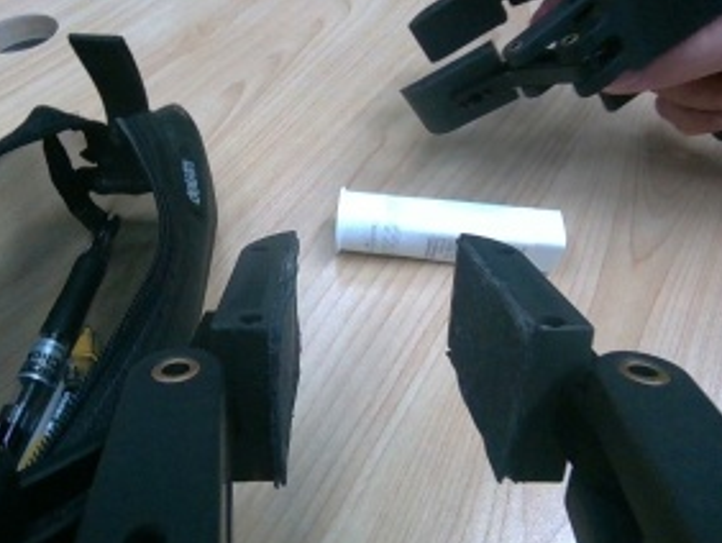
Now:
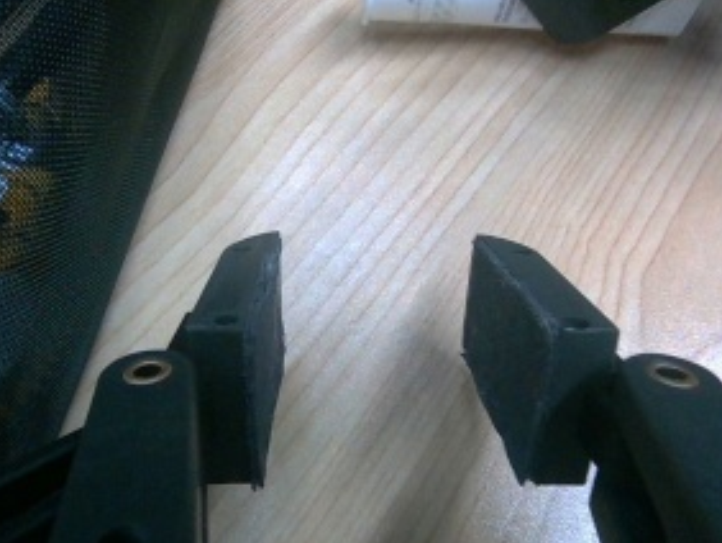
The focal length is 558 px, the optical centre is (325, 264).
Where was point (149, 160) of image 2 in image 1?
hidden
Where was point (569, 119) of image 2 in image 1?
hidden
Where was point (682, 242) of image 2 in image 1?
hidden
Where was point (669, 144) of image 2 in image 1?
hidden
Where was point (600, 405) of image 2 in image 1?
on the gripper
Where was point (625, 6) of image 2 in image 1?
moved
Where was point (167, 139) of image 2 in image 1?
hidden
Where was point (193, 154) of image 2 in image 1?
hidden
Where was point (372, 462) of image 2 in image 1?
out of view
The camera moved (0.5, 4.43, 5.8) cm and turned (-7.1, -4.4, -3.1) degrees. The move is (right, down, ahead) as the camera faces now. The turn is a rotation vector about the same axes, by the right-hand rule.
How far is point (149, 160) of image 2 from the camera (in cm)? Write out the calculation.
Match in image 1: hidden, so can't triangulate
Depth: about 14.3 cm
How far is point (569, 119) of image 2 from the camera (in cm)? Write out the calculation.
Match in image 1: hidden, so can't triangulate
Depth: about 14.6 cm
